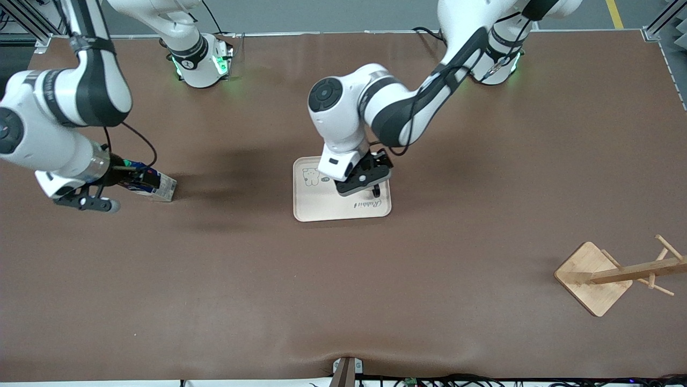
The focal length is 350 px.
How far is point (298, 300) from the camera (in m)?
1.022
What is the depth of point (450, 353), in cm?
95.7
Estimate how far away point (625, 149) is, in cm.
117.5
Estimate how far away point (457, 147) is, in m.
1.181
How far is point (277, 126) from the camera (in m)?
1.226
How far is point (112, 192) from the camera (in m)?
1.145
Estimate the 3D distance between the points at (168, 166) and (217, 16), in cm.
168.7
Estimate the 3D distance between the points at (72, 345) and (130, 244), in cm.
30.2
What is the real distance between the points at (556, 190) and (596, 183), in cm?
13.4
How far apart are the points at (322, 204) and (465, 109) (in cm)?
60.1
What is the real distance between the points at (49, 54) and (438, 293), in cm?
164.7
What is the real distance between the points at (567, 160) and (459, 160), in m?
0.353
